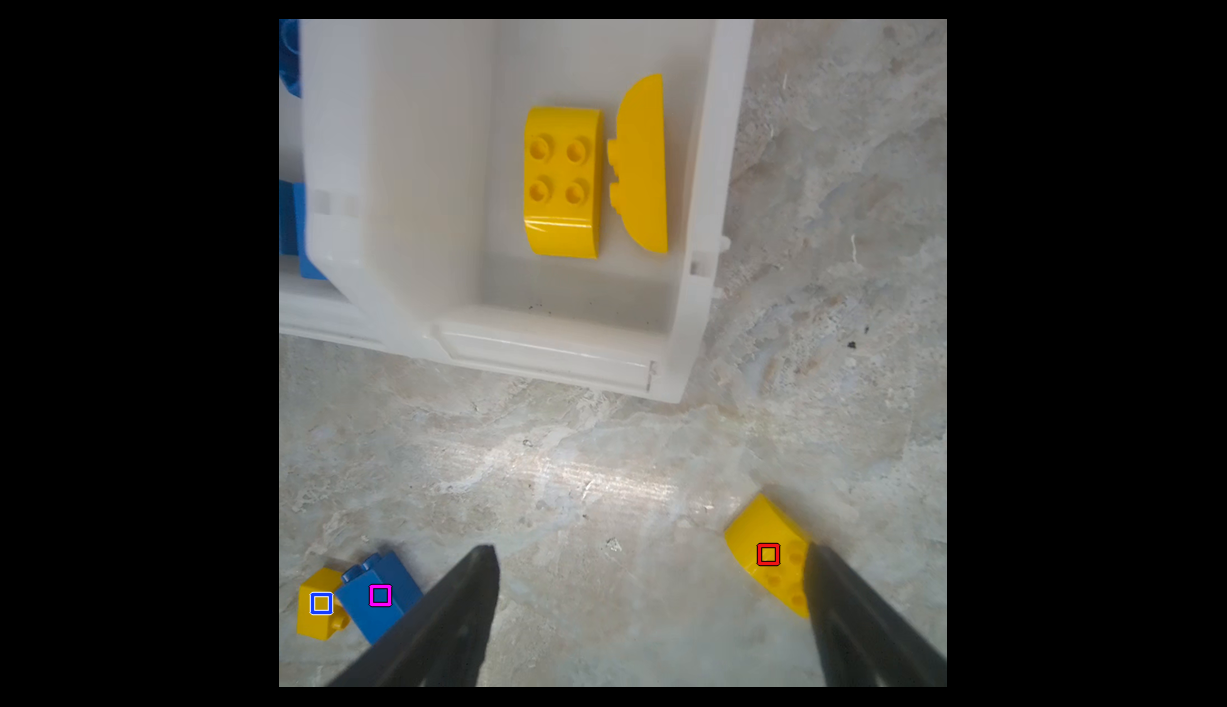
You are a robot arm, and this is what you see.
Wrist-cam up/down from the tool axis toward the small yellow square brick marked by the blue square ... Down
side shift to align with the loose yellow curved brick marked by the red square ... 6.0cm right
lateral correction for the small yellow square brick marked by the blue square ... 19.4cm left
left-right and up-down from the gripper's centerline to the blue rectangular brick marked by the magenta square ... 15.6cm left, 12.7cm down
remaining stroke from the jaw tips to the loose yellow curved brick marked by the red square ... 6.6cm
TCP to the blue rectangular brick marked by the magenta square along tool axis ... 7.4cm
